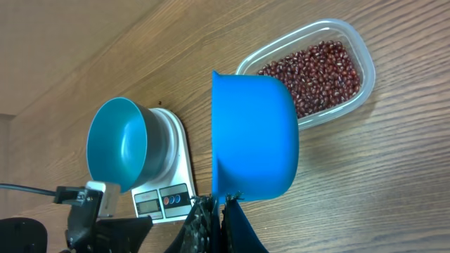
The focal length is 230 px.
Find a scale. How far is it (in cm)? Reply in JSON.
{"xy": [163, 196], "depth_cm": 42.6}
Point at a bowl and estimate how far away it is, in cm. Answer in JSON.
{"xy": [330, 29], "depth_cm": 27.0}
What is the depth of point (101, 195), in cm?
27.6
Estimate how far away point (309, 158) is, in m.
0.323
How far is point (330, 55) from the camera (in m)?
0.287
